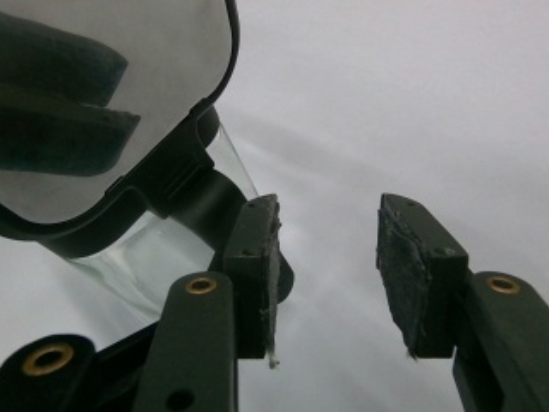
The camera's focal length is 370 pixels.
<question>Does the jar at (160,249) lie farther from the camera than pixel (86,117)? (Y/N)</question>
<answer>Y.</answer>
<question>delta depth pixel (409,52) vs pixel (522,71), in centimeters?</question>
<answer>4.0 centimeters.</answer>
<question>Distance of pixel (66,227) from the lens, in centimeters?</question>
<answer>8.3 centimeters.</answer>
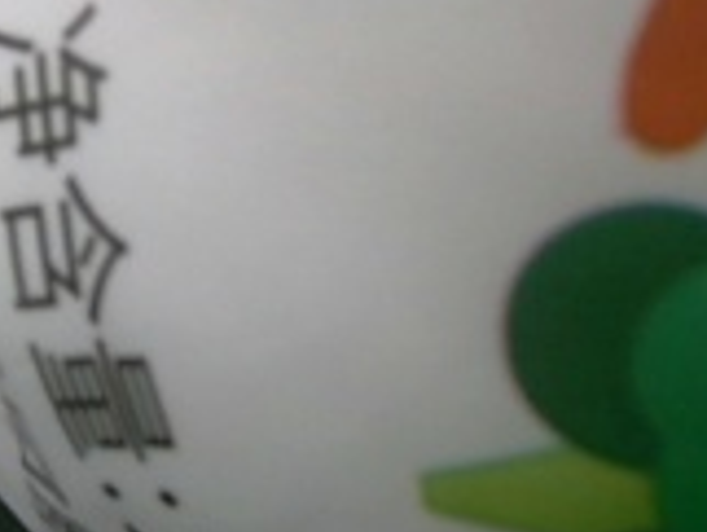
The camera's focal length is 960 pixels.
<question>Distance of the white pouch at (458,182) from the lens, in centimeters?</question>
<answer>4.8 centimeters.</answer>
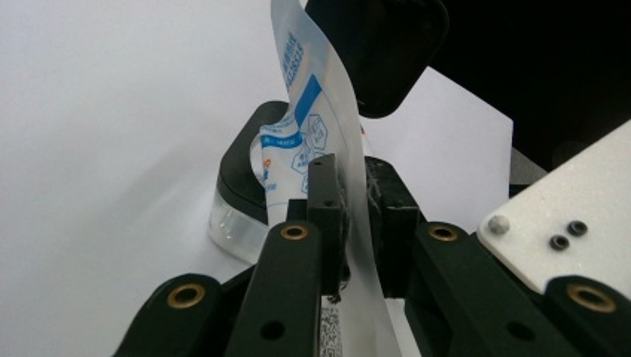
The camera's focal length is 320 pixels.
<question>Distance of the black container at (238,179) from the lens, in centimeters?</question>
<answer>15.7 centimeters.</answer>
